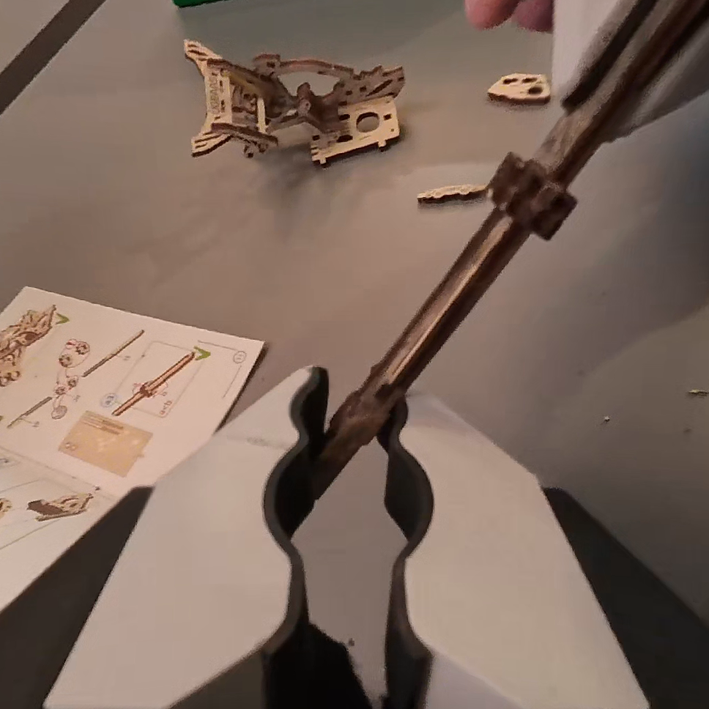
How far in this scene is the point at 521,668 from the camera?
63 mm

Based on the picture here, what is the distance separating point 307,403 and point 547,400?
13.1cm

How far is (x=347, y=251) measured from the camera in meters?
0.295

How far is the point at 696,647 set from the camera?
2.59 inches

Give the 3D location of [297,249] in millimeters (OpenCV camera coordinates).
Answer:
(-29, -49, 305)

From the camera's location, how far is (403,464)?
10.0cm

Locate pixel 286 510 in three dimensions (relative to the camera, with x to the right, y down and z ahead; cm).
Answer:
(-1.2, 2.7, 9.7)

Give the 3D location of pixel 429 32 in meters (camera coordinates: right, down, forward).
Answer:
(0.046, -0.191, 0.391)

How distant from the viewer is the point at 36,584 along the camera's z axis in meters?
0.074

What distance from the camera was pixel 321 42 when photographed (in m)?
0.419

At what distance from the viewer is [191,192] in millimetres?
357

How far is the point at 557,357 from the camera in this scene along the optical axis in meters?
0.230

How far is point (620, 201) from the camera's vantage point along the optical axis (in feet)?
0.886
